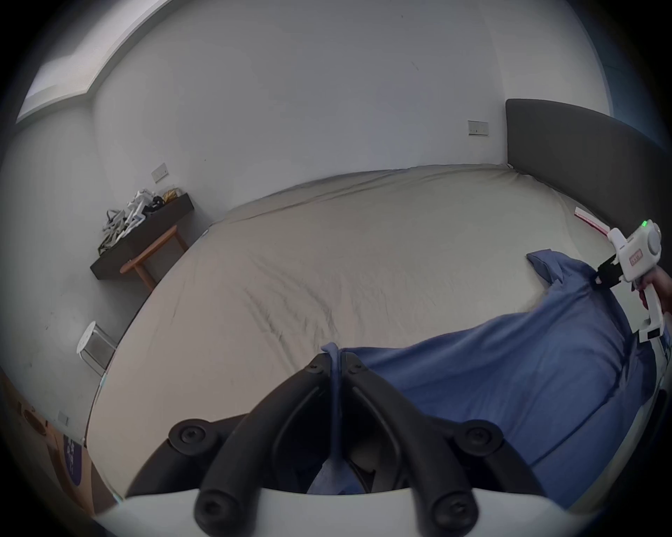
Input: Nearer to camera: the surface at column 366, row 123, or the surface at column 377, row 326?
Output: the surface at column 377, row 326
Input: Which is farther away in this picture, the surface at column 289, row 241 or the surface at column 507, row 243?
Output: the surface at column 289, row 241
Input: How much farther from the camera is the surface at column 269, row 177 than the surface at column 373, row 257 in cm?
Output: roughly 65.5 centimeters
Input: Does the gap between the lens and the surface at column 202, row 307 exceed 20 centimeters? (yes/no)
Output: yes
